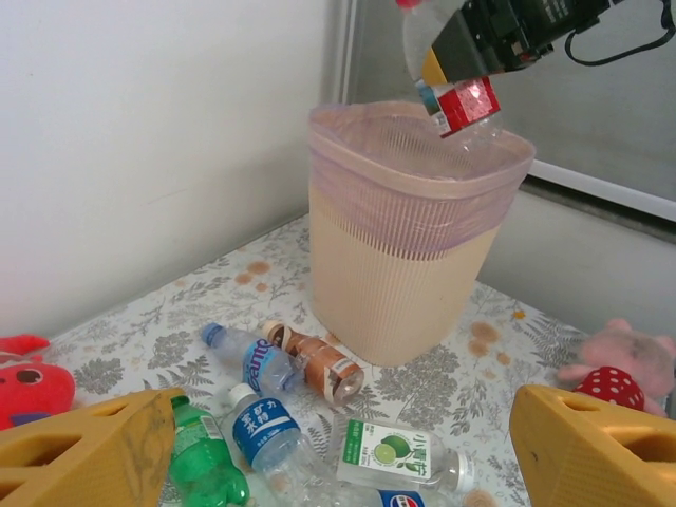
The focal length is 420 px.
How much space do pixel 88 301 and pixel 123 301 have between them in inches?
2.37

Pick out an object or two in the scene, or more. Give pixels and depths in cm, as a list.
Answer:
- pink plush (624,364): 54.1 cm
- bin (406,243): 46.2 cm

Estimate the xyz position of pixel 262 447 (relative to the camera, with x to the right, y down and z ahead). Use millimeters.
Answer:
(-73, 198, 424)

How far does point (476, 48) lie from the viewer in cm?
36.0

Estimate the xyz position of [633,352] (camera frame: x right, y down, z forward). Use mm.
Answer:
(398, 131, 546)

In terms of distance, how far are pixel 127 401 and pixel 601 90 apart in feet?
2.530

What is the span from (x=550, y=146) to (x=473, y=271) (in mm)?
329

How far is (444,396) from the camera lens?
1.830 feet

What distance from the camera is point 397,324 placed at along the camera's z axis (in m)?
0.539

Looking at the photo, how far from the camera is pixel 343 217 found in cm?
50.8

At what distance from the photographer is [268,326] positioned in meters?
0.600

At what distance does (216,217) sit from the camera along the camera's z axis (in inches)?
31.27

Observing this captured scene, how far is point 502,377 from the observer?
23.42 inches

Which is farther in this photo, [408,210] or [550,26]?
[408,210]

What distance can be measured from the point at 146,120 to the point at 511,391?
64.9 cm

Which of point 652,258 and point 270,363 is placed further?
point 652,258

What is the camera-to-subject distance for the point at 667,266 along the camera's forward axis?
0.690 meters

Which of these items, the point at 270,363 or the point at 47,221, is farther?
the point at 47,221
